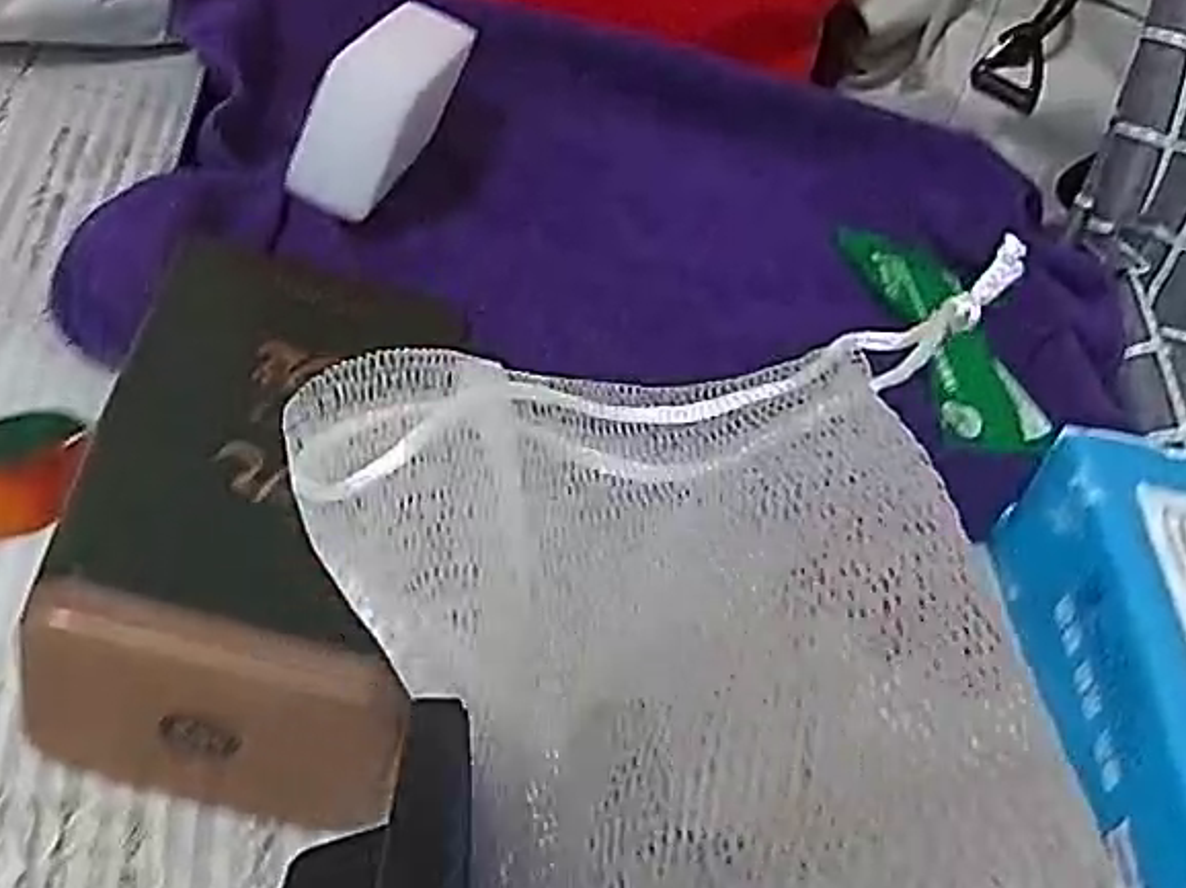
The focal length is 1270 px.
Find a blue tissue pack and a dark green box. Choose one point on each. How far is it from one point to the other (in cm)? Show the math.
Blue tissue pack: at (1178, 653), depth ≈ 31.9 cm
Dark green box: at (212, 554), depth ≈ 24.8 cm
Gap in the image plane ≈ 25.1 cm
Depth gap = 31.9 − 24.8 = 7.1 cm
Straight-line distance = √(gap in the image plane² + depth gap²) = √(25.1² + 7.1²) = 26.1 cm
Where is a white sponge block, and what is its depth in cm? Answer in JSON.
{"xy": [376, 115], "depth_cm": 38.1}
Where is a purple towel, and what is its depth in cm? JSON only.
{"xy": [641, 204], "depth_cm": 47.5}
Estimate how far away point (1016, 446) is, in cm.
43.0
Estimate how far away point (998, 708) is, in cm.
8.6
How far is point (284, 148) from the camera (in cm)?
42.3
